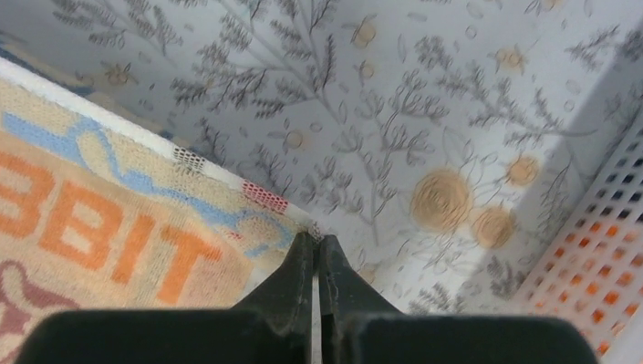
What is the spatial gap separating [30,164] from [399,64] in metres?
0.200

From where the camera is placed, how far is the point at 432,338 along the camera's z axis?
3.3 cm

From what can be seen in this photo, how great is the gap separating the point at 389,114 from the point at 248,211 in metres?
0.113

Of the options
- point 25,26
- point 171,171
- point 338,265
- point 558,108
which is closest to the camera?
point 338,265

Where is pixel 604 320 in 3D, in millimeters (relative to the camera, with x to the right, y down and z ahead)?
(126, 62, 173)

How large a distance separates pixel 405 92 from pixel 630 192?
0.428ft

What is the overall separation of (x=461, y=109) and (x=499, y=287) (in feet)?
0.396

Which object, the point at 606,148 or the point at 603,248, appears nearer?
the point at 603,248

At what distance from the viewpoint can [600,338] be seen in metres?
0.169

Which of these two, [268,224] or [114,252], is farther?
[114,252]

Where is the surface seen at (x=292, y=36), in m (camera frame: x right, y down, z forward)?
(-0.015, -0.077, 0.210)

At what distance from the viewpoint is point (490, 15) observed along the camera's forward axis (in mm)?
226

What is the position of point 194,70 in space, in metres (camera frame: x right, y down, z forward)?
(-0.066, -0.057, 0.206)

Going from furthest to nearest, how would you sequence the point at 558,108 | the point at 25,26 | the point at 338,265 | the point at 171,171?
1. the point at 558,108
2. the point at 25,26
3. the point at 171,171
4. the point at 338,265

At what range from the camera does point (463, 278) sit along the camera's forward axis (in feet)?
0.829

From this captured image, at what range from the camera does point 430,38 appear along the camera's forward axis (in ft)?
0.730

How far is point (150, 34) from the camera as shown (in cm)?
19.9

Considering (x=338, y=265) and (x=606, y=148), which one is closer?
(x=338, y=265)

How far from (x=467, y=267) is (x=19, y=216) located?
0.845ft

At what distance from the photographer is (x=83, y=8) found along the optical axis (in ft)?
0.632

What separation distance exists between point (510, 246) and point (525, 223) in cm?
1.8

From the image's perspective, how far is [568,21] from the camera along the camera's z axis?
0.234m

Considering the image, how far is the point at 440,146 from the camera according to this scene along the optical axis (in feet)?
0.769
